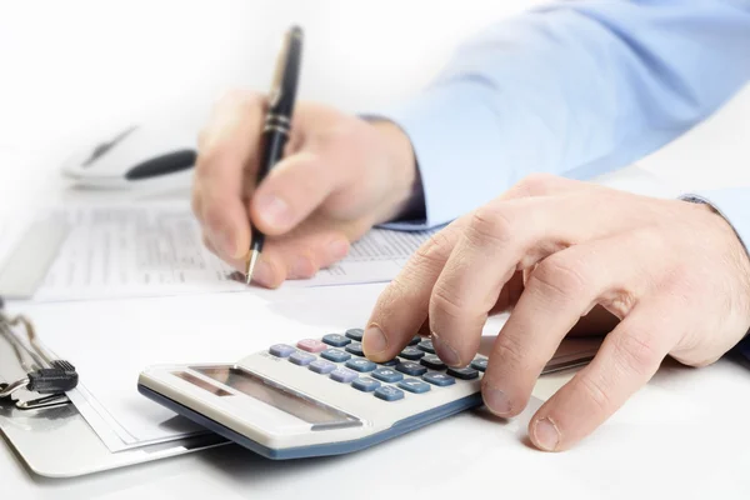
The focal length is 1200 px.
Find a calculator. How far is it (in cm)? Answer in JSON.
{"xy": [319, 396], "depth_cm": 43.5}
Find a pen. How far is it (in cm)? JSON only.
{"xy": [278, 124], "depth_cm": 67.1}
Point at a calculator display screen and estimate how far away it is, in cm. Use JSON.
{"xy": [279, 398], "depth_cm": 43.1}
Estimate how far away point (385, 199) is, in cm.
73.3
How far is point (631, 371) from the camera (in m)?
0.45
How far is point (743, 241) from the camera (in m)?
0.53
